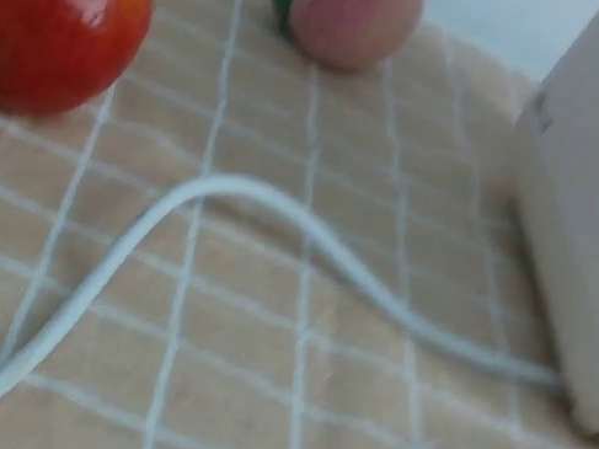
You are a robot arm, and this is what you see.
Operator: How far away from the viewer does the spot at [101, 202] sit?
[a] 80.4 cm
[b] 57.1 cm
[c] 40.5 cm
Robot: [c]
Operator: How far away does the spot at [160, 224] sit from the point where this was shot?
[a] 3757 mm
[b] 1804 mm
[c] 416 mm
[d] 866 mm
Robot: [c]
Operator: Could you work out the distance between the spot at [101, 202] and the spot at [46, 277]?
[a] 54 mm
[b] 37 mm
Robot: [a]
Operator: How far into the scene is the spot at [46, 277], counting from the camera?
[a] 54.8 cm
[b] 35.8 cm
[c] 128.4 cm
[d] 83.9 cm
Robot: [b]
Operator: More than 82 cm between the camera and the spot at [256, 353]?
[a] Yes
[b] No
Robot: [b]
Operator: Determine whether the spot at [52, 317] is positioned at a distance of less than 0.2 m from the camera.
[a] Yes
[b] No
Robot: [b]
